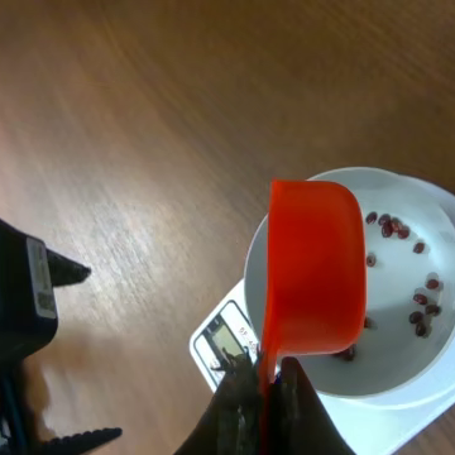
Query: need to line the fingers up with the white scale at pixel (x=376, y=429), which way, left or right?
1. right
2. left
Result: 1. right
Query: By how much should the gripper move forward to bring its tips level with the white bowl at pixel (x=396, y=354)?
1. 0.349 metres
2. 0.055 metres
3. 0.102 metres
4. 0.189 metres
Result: 3. 0.102 metres
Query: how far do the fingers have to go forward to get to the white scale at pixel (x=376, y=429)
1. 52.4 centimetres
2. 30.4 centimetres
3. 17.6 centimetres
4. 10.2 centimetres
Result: 4. 10.2 centimetres
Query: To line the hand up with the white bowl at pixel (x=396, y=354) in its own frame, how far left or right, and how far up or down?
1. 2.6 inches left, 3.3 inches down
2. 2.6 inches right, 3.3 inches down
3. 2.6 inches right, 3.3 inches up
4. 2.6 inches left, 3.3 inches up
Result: 2. 2.6 inches right, 3.3 inches down
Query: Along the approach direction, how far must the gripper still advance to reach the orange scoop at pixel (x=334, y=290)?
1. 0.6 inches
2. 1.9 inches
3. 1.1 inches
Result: 1. 0.6 inches
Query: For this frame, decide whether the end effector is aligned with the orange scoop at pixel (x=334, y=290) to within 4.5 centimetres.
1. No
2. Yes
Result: 2. Yes
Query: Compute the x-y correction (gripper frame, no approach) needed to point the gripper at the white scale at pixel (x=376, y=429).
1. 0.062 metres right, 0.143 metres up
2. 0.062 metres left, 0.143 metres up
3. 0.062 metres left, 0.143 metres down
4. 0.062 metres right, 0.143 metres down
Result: 4. 0.062 metres right, 0.143 metres down
